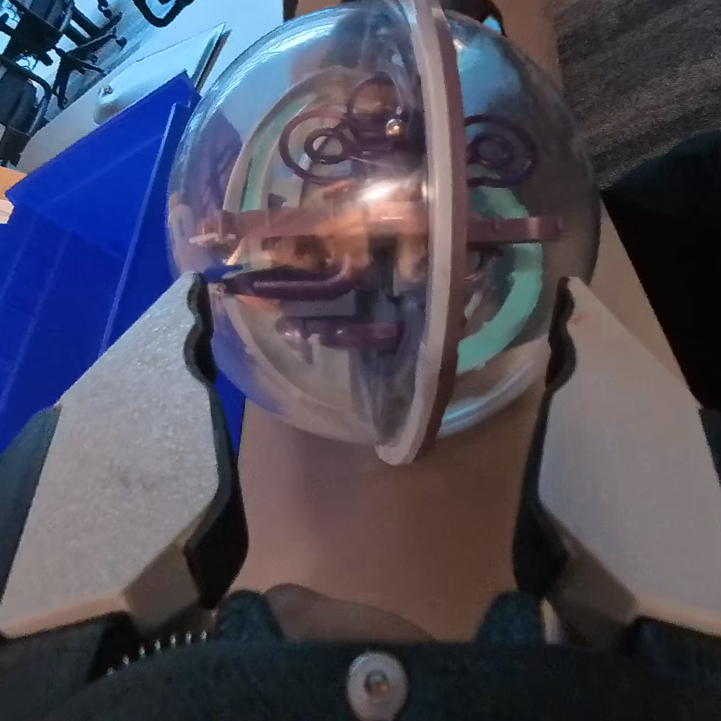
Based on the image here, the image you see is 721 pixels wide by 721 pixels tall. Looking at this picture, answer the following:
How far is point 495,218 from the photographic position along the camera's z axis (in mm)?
123

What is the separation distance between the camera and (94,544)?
0.230ft

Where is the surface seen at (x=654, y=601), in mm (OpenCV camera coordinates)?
(34, 27, 62)

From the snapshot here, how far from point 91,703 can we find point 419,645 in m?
0.03

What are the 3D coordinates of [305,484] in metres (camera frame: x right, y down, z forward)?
(-0.027, 0.062, 0.280)

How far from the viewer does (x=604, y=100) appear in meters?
1.18

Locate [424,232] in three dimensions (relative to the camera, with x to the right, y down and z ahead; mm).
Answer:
(15, -29, 115)

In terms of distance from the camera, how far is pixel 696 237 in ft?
1.22

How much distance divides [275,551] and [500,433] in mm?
129

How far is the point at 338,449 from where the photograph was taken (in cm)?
27.6

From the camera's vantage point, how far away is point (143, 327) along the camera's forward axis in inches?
4.23

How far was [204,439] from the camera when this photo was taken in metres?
0.08

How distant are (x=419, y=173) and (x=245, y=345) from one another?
0.07m

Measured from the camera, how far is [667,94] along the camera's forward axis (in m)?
1.10

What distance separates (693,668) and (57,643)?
0.222ft

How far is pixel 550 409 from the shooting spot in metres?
0.09
